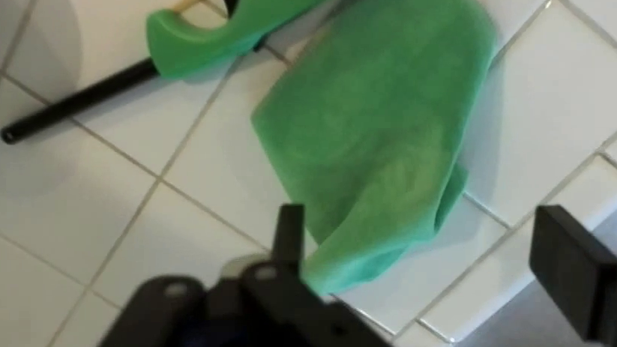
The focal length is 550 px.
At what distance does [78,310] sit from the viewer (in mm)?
410

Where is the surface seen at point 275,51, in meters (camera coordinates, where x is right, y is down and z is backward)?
(-0.018, -0.068, -0.305)

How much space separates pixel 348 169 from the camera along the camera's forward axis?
30.7 cm

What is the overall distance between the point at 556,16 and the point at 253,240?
0.222 meters

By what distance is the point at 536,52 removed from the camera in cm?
28.6

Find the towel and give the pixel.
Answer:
(379,94)

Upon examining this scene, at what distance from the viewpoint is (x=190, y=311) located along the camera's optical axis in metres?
0.107

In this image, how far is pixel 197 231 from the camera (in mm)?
365

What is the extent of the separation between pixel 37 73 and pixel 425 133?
230 mm

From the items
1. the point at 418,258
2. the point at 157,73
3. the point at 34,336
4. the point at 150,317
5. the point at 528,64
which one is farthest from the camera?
the point at 34,336

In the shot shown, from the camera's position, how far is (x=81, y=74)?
0.328m

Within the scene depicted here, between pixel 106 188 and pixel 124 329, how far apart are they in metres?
0.277

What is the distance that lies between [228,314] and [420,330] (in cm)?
28.8

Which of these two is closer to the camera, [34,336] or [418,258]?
[418,258]

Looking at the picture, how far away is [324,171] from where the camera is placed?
311 mm

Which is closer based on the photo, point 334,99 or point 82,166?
point 334,99

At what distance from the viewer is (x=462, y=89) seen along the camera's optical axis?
28.1 centimetres

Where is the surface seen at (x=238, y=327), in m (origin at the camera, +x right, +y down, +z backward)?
(-0.014, 0.032, -0.115)
